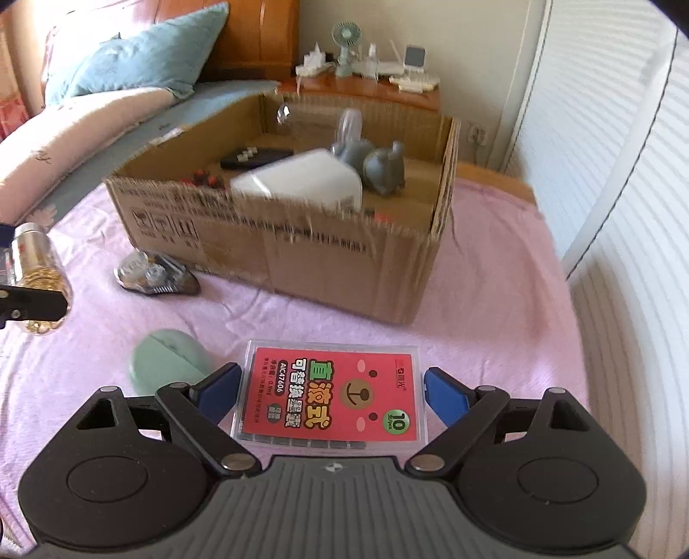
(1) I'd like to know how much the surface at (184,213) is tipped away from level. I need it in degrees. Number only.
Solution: 90
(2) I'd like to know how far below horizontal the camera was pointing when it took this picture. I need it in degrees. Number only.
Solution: 47
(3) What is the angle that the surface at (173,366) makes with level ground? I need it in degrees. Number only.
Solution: 2
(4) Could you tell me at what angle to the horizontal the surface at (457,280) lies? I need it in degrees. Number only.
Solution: 0
